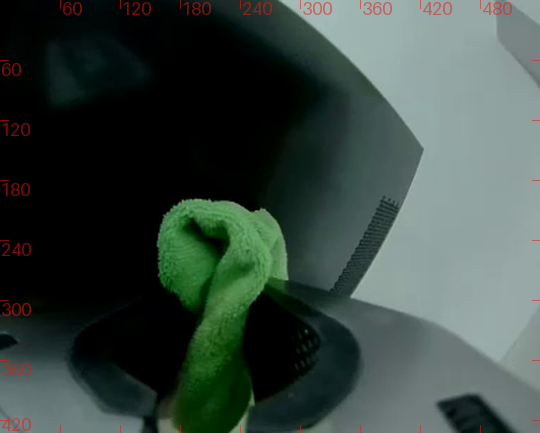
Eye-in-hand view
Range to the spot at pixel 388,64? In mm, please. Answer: 516 mm
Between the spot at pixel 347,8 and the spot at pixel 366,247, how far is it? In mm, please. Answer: 880 mm
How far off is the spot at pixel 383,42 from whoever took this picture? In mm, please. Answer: 512 mm
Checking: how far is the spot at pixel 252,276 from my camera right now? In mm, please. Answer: 80 mm
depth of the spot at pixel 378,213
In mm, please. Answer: 214 mm
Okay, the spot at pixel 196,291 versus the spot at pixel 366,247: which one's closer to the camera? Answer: the spot at pixel 196,291
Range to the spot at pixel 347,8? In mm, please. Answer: 569 mm
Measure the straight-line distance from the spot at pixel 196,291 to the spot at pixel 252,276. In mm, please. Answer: 24 mm
